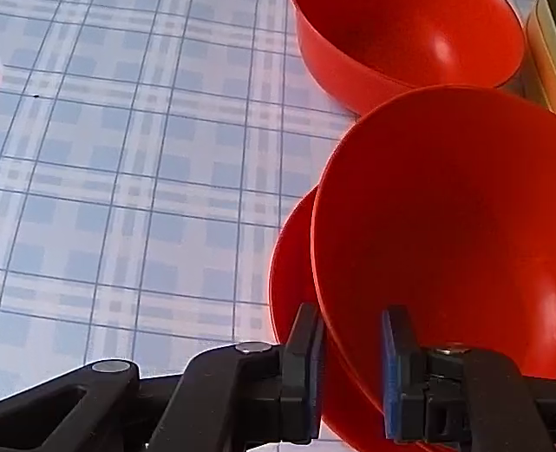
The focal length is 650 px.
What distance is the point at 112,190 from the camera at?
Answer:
It's roughly 25.4 cm from the lens.
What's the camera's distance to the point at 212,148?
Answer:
Roughly 27.6 cm.
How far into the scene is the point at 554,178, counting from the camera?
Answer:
Roughly 19.0 cm.
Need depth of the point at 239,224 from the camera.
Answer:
I'd estimate 25.8 cm.
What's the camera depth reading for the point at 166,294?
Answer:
Roughly 23.6 cm from the viewpoint.
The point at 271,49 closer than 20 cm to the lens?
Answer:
No.
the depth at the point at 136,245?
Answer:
That's 24.4 cm.
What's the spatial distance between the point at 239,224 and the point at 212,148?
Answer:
Close to 3.9 cm.
